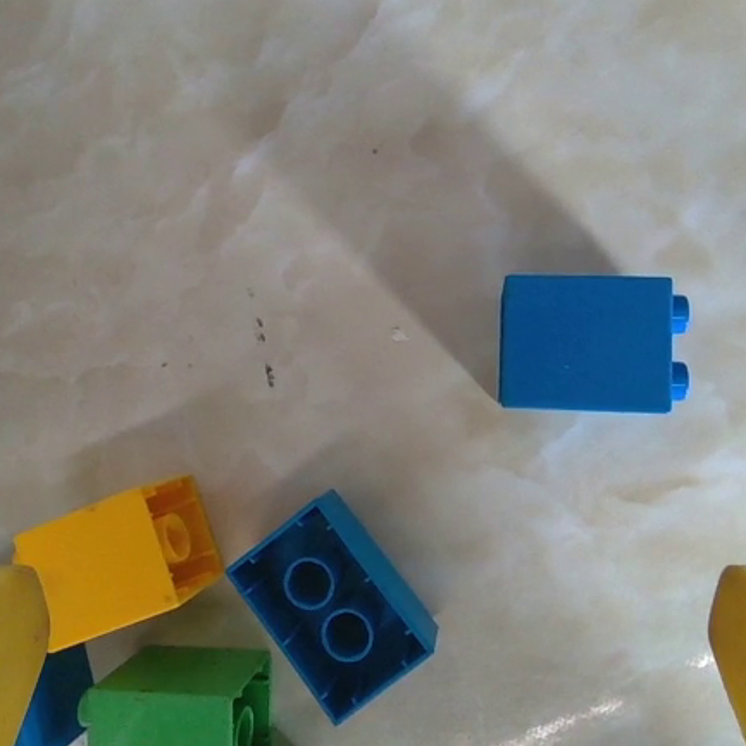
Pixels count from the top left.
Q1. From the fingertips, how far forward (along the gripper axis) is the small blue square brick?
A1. 7.2 cm.

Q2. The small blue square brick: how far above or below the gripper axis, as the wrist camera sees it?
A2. Up by 0.5 cm.

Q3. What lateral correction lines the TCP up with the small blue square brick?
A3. Right by 4.9 cm.

